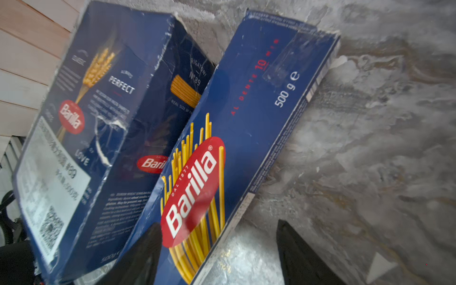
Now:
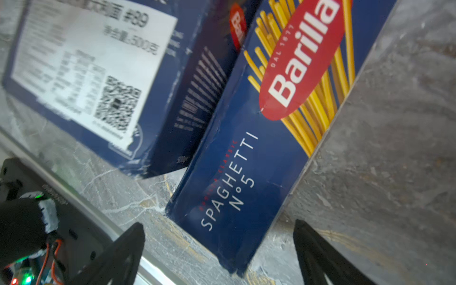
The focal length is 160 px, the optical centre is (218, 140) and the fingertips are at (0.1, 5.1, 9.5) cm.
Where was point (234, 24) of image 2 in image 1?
[146, 165]
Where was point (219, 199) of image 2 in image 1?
out of view
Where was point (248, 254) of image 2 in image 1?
out of view
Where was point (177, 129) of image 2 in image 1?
[91, 247]
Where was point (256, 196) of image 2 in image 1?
out of view
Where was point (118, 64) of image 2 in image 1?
[57, 199]
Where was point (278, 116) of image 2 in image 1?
[167, 244]
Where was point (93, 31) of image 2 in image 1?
[51, 170]
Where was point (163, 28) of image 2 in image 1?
[82, 183]
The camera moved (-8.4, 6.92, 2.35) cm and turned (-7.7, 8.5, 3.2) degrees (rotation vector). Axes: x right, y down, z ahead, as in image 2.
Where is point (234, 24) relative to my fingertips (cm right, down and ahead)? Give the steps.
Match in image 1: (146, 165)
Lens distortion: small
Without the rotation = (146, 165) rotated by (7.7, -8.5, -3.2) degrees = (118, 149)
Parallax in y = 149 − 24 = 125 px
Pixels from centre = 149 − 140 = 9 px
Depth = (focal length × move down − pixels from centre × move ahead) / parallax = (160 × 6.92 − 9 × 2.35) / 125 = (1107.2 − 21.15) / 125 = 1086.05 / 125 = 8.7 cm
Right of the camera ≈ 0.9 cm
Down from the camera ≈ -5.9 cm
From the fingertips = (right, down, depth) − fingertips = (0.9, -5.9, 8.7) − (0.1, 5.1, 9.5) = (0.8, -11.0, -0.8) cm
Between the fingers? no
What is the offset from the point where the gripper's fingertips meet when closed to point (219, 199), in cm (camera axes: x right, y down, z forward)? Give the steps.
Match in image 1: out of view, so can't triangulate
Estimated depth ≈ 10.4 cm
Right of the camera ≈ 0.0 cm
Down from the camera ≈ 3.6 cm
From the fingertips = (right, down, depth) − fingertips = (0.0, 3.6, 10.4) − (0.1, 5.1, 9.5) = (-0.1, -1.5, 0.9) cm
Between the fingers? maybe
